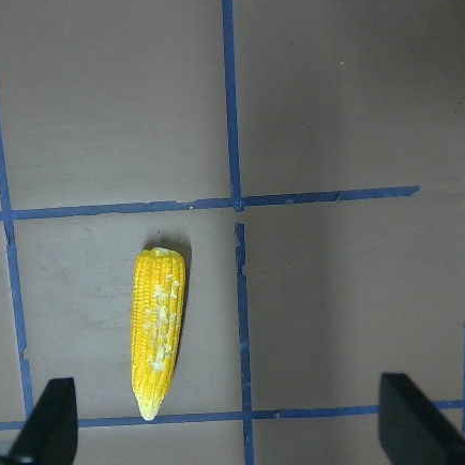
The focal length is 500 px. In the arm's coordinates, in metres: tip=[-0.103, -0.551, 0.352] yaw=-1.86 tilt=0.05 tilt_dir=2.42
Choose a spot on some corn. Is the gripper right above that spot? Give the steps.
Corn: pixel (159, 267)
Going straight down, the gripper lands at: (205, 212)
Error right in the picture ≈ -0.045 m
Error up in the picture ≈ -0.048 m
Picture right, in the arm's axes = (cos(yaw), sin(yaw)) = (cos(-1.86), sin(-1.86)) = (-0.285, -0.958)
Picture up, in the arm's axes = (-sin(yaw), cos(yaw)) = (0.958, -0.285)
Move = error right × picture right + error up × picture up = -0.045 × (-0.285, -0.958) + (-0.048) × (0.958, -0.285) = (-0.033, 0.057) m
New position = tip + move = (-0.103, -0.551) + (-0.033, 0.057) = (-0.136, -0.494) m
Length of the move = √((-0.033)² + 0.057²) = 0.066 m
Lined up (within 0.02 m)? 0.066 ≥ 0.02, so no
